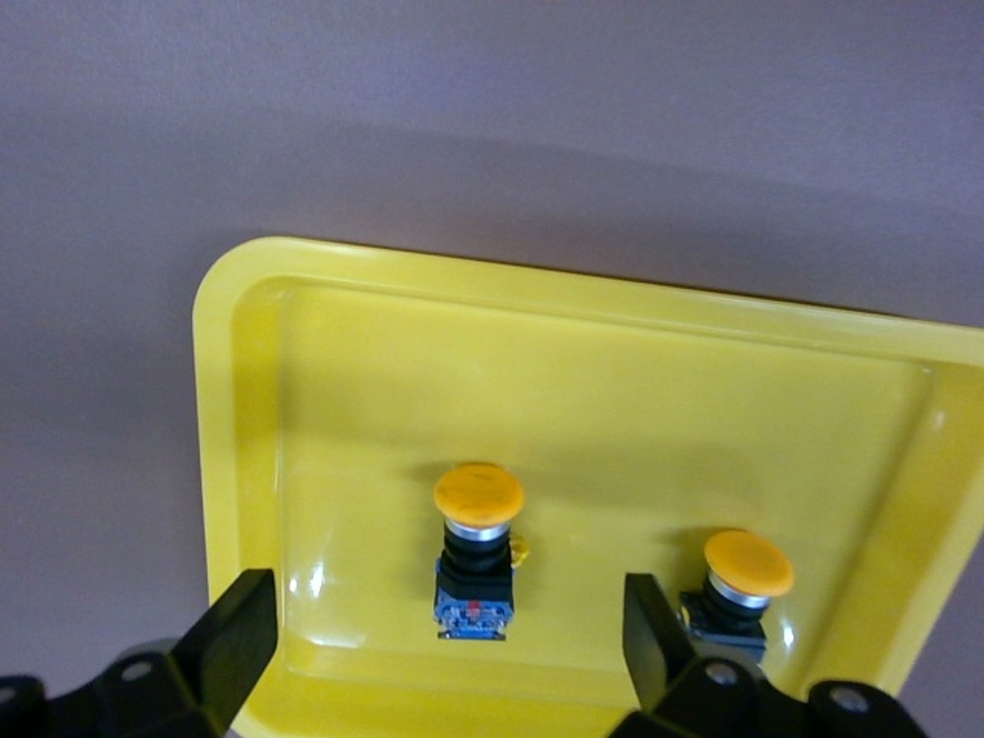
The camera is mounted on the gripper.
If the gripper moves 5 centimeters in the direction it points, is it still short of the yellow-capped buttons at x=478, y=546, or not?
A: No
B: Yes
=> B
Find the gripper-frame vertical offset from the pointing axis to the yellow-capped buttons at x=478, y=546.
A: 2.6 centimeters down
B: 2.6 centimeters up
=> A
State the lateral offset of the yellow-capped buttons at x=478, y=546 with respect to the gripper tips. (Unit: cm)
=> 0.4 centimeters to the right
